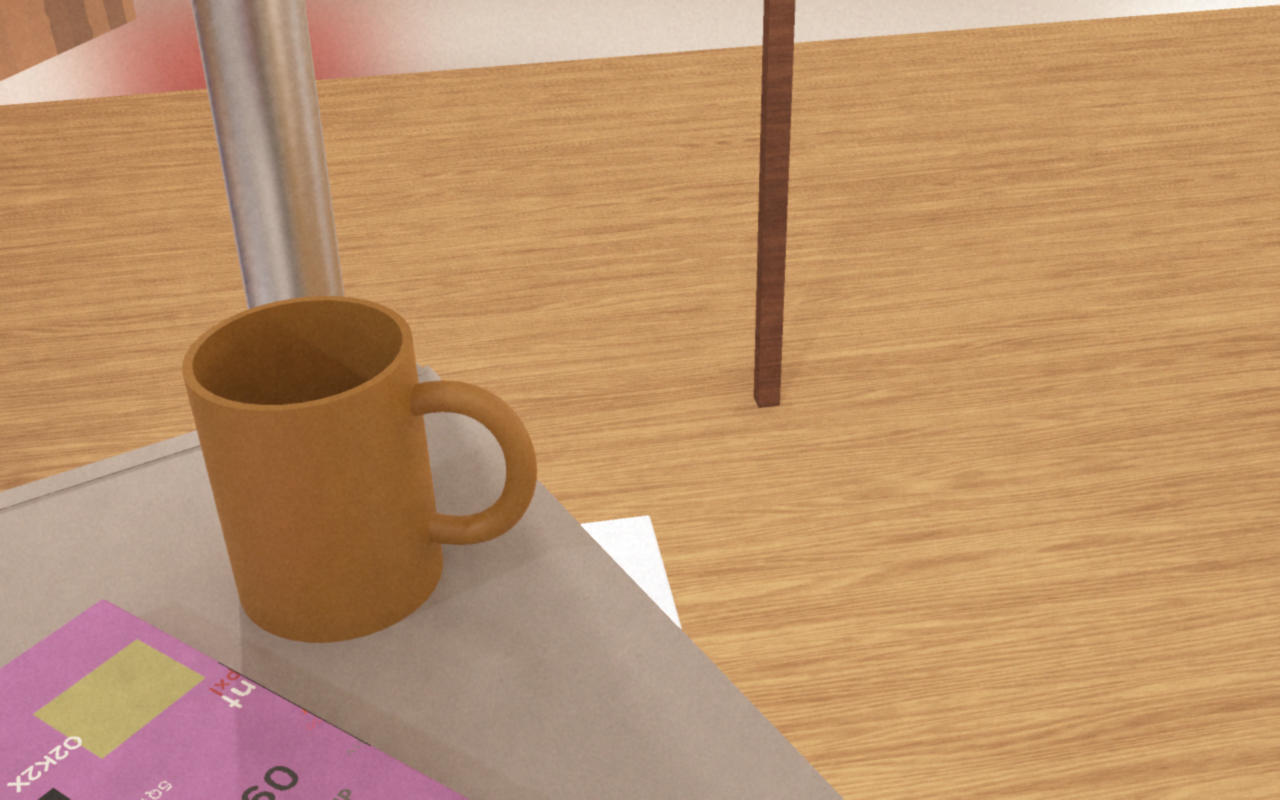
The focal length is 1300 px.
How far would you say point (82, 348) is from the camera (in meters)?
3.371

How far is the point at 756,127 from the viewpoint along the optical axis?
14.985 feet

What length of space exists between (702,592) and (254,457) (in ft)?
7.123

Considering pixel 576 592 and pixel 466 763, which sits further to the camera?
pixel 576 592

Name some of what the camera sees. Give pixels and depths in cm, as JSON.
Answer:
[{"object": "mug", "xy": [335, 464], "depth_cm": 38.4}]

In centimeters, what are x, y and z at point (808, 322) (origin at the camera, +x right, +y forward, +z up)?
(44.0, 338.8, 20.2)

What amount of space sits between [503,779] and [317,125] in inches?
15.27

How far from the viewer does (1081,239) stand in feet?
12.324

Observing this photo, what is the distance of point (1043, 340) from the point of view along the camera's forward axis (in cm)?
328.0

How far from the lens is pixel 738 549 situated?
2616mm

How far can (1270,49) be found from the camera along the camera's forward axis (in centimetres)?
513.3

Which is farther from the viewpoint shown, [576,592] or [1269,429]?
[1269,429]

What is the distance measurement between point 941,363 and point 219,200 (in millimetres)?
2359

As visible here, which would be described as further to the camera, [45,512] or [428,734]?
[45,512]

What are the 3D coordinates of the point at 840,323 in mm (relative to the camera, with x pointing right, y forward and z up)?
(522, 3379, 199)

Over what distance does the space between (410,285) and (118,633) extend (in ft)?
10.746

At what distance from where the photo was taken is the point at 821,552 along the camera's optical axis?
2601 mm

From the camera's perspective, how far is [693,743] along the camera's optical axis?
37.8 centimetres
